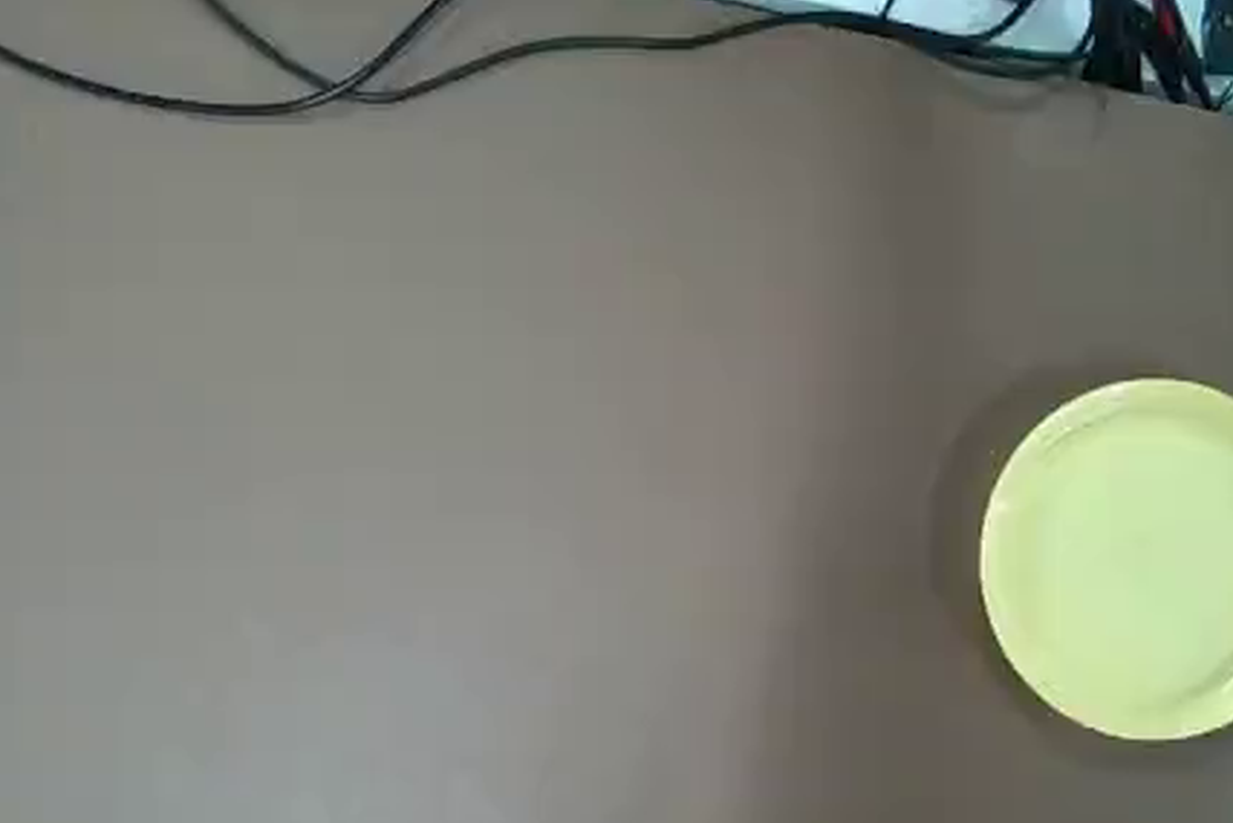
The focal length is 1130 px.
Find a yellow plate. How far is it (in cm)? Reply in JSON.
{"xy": [1153, 524], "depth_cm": 58.9}
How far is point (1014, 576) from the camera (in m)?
0.581
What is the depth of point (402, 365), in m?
0.572
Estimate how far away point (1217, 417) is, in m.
0.582
